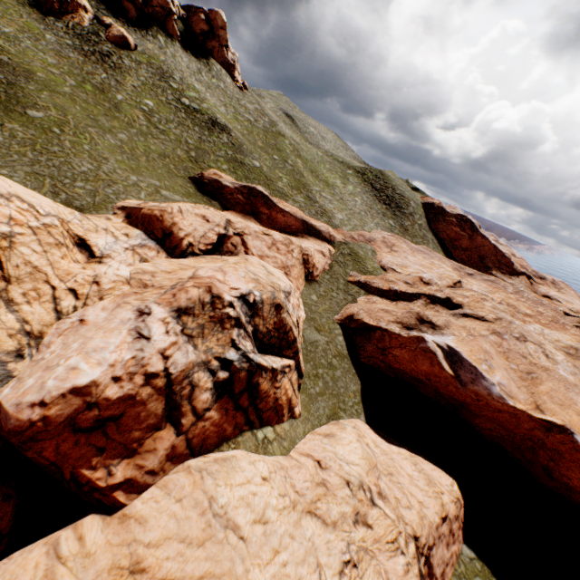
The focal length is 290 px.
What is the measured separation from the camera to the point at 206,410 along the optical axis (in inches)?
540

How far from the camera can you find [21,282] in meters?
13.3

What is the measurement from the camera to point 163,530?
11.1 m

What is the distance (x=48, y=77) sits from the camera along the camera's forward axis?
94.2 feet

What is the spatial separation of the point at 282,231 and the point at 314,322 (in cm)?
1204

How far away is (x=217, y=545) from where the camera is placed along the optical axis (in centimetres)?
1122

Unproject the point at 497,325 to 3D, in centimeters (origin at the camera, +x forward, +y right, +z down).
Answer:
(2998, 2141, 370)

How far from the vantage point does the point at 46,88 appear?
27.5 metres

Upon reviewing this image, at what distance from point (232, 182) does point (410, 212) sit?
39.4m

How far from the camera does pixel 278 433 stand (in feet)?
56.8

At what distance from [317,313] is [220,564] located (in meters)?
19.3

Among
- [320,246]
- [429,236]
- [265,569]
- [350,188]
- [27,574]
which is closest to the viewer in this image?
[27,574]

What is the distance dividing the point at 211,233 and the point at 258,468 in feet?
56.6

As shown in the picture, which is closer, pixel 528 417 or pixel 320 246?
pixel 528 417

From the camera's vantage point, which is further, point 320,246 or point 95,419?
point 320,246

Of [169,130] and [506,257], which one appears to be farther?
[506,257]

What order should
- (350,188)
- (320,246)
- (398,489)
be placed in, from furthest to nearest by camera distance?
(350,188), (320,246), (398,489)

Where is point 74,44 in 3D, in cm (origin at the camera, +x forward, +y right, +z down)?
(3506, -2602, -2964)

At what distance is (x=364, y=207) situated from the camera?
51406 millimetres

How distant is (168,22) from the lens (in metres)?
44.8

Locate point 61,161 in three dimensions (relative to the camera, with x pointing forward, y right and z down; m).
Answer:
(22.78, -17.98, -10.07)

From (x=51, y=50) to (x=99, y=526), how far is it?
45.6 meters

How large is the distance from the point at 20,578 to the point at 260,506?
8264 mm
